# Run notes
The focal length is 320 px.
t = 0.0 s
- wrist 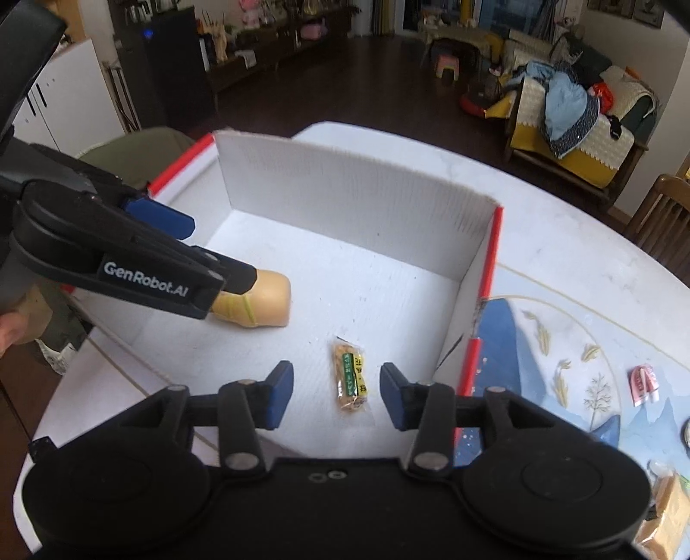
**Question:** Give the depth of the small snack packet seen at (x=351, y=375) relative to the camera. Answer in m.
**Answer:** 0.243

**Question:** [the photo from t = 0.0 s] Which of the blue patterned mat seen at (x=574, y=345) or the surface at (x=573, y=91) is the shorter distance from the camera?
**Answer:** blue patterned mat seen at (x=574, y=345)

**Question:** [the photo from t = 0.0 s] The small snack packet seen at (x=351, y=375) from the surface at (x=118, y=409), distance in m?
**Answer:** 0.223

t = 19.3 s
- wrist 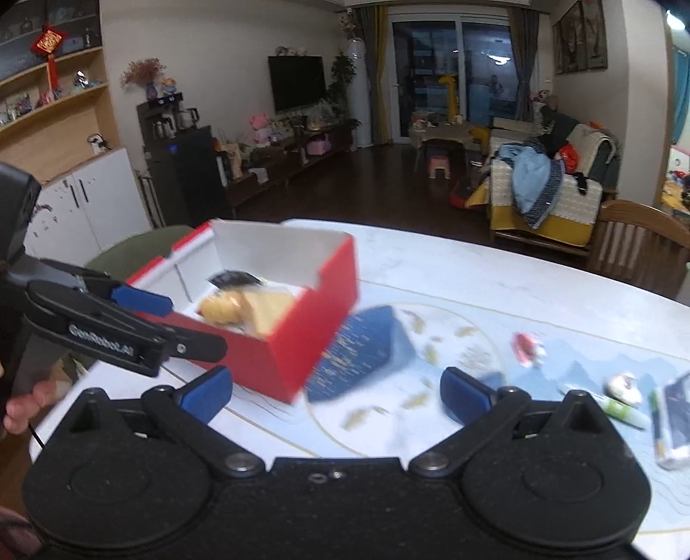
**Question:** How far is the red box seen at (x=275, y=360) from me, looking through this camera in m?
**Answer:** 0.300

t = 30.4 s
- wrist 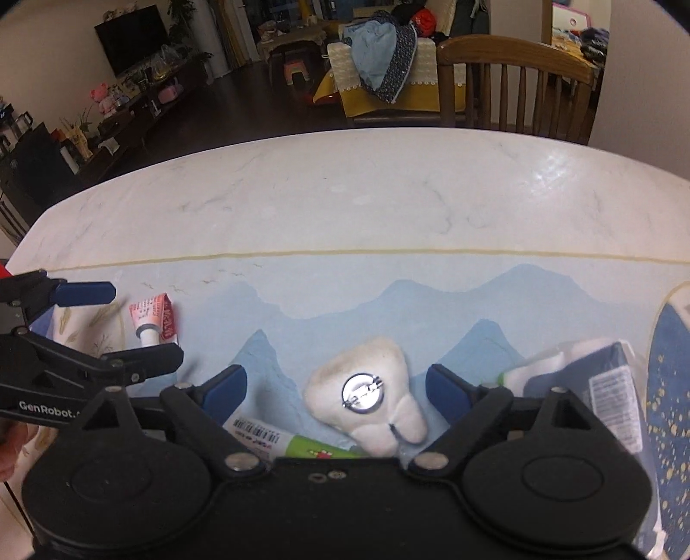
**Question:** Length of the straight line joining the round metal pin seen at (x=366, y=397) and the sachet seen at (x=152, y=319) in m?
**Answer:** 0.142

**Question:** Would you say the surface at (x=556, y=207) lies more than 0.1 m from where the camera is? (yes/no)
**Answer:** yes

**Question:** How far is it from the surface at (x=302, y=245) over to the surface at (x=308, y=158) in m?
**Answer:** 0.122

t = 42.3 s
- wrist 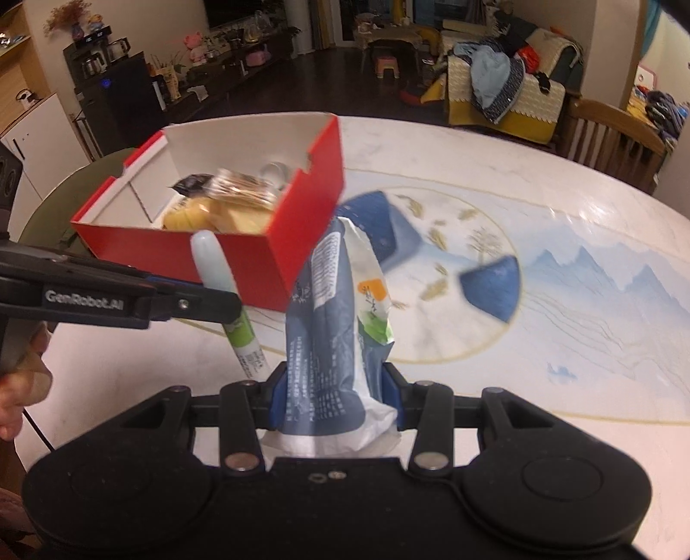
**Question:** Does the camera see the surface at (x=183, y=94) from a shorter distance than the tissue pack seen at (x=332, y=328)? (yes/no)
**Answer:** no

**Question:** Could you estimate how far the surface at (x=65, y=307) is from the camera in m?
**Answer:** 0.095

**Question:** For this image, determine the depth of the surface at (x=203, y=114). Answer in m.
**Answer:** 2.404

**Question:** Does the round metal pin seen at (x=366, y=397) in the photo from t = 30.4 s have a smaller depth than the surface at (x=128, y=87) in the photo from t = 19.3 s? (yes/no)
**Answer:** yes

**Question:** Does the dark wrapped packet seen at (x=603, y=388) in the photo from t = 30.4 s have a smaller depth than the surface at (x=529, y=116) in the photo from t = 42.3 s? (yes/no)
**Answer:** yes

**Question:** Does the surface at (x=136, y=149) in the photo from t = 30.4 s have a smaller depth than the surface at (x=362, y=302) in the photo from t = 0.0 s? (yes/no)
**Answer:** no

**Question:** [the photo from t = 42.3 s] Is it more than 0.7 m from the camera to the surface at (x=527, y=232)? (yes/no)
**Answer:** no

